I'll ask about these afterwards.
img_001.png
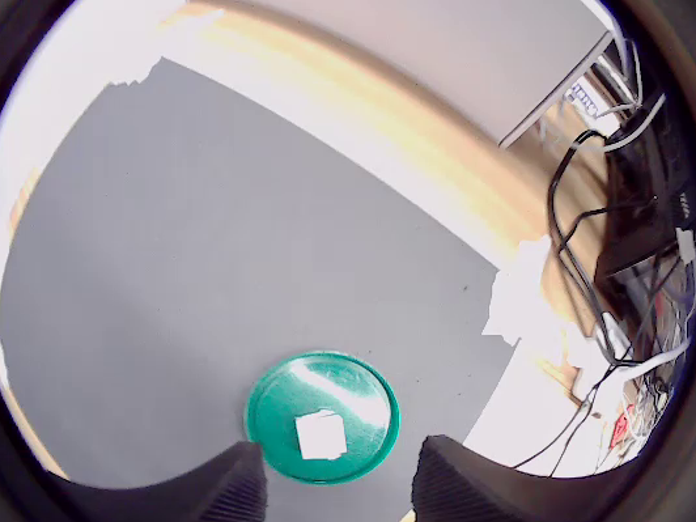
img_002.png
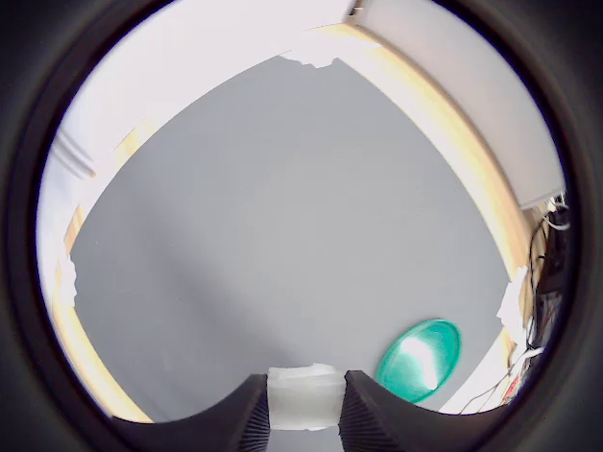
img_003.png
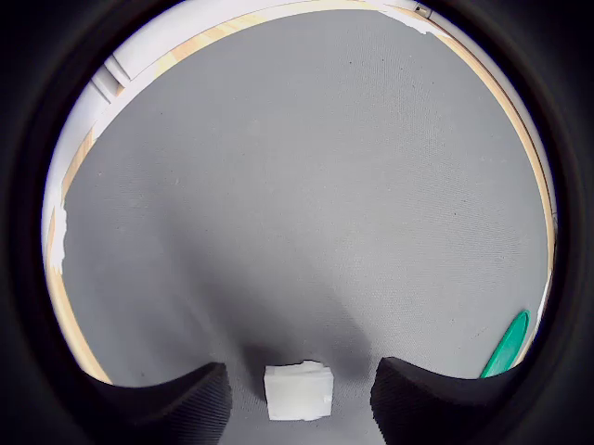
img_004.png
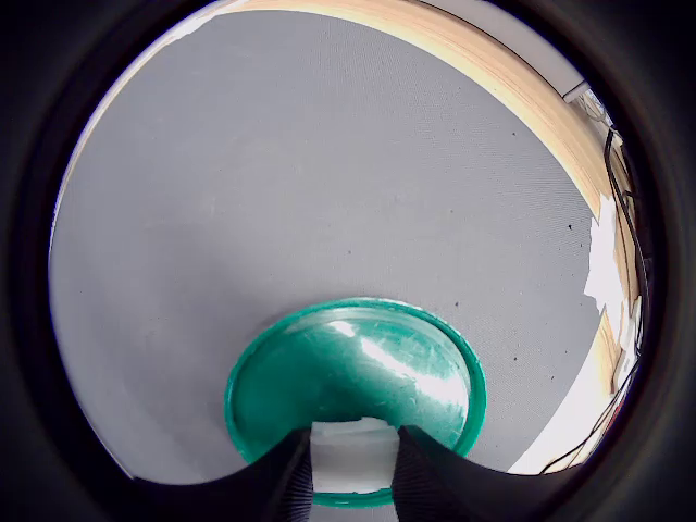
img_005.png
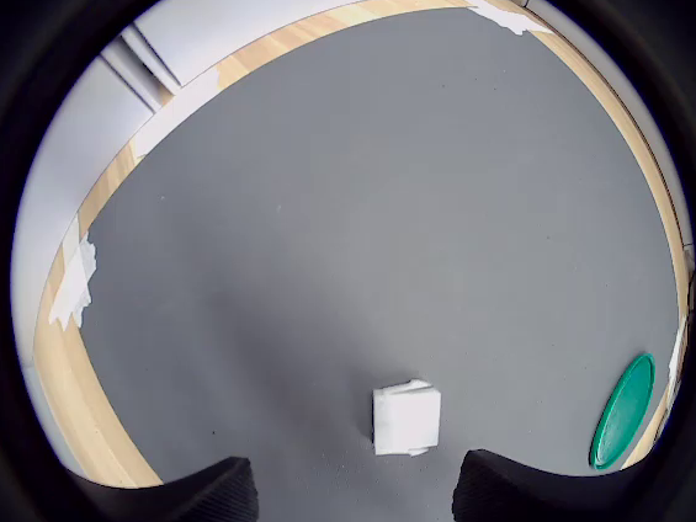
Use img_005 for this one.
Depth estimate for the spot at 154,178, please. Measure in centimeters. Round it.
14
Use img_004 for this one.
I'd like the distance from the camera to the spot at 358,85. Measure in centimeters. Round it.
10
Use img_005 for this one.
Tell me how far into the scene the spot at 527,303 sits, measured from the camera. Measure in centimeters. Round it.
13
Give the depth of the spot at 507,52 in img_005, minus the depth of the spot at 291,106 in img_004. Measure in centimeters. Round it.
5
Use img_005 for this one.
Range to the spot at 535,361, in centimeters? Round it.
12
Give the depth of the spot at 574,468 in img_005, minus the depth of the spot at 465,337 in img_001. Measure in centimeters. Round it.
-11
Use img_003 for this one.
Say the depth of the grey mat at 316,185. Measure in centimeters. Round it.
9
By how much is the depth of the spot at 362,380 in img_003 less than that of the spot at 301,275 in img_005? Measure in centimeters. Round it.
5
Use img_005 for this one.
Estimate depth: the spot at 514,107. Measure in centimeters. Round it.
14
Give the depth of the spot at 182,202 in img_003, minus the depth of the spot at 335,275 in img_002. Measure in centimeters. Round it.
-9
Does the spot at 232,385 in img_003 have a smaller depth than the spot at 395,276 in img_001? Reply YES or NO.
YES
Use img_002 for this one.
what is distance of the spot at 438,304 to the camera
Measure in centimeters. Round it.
18
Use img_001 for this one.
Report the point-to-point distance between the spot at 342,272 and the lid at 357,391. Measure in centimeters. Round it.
7
